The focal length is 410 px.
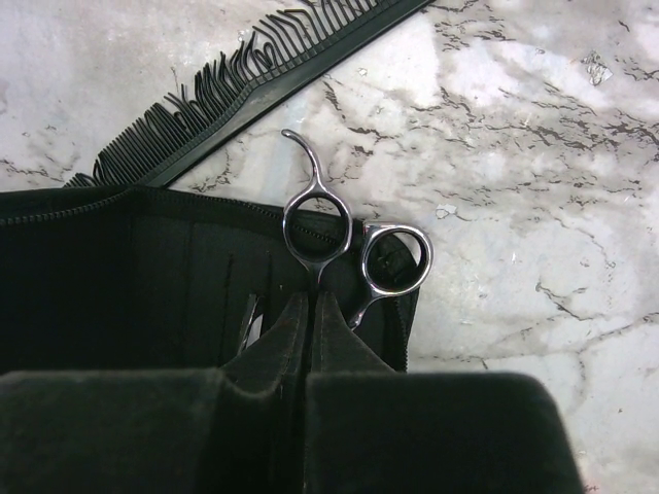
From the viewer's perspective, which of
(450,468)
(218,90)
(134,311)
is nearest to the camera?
(450,468)

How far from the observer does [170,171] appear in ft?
0.46

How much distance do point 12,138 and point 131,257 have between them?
2.16 inches

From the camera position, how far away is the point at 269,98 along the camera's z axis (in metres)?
0.13

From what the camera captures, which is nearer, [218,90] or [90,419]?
[90,419]

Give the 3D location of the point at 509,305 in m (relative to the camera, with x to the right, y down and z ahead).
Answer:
(0.071, 0.022, 0.161)

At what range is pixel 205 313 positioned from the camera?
0.16 m

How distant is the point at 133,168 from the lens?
139 millimetres

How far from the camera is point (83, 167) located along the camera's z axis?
5.50 inches

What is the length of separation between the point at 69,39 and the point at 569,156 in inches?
6.86

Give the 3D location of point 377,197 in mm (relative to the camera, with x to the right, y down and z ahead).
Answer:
(16, -19, 146)

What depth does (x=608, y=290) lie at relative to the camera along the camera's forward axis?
160 mm

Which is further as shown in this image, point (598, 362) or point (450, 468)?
point (598, 362)

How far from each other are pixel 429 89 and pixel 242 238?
84mm

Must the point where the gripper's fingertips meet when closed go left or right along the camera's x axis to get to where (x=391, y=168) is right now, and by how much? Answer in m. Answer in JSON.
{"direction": "right", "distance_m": 0.027}

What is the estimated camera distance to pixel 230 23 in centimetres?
12.8

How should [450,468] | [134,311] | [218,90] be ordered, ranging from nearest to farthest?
[450,468] < [218,90] < [134,311]

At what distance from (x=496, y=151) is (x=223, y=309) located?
0.381 ft

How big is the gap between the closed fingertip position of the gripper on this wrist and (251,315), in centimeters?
2.6

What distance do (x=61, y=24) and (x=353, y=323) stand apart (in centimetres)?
14.0

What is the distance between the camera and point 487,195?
0.15 m

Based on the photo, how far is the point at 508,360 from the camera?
6.62 inches

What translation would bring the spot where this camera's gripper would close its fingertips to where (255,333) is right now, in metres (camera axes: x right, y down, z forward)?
(-0.024, 0.013, 0.008)

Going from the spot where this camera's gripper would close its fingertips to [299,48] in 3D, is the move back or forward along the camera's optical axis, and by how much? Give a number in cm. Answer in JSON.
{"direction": "back", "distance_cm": 1.8}

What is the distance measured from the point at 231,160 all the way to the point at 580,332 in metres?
0.15

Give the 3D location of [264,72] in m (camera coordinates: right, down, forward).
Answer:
(-0.022, -0.058, 0.131)

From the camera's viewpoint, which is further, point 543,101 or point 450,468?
point 543,101
